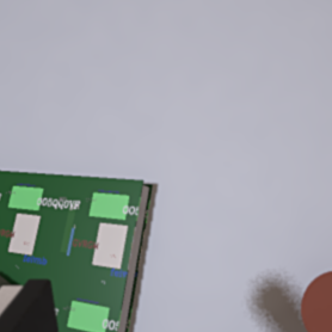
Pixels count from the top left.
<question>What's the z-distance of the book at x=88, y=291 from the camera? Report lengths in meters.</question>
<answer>0.215</answer>
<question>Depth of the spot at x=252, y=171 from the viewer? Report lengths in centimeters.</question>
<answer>20.5</answer>
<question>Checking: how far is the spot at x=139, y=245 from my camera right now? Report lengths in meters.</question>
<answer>0.220</answer>
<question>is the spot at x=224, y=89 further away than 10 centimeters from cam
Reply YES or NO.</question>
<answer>YES.</answer>
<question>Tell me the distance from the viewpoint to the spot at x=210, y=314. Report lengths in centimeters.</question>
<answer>19.6</answer>
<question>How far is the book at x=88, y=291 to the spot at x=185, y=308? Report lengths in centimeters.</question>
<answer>5.1</answer>
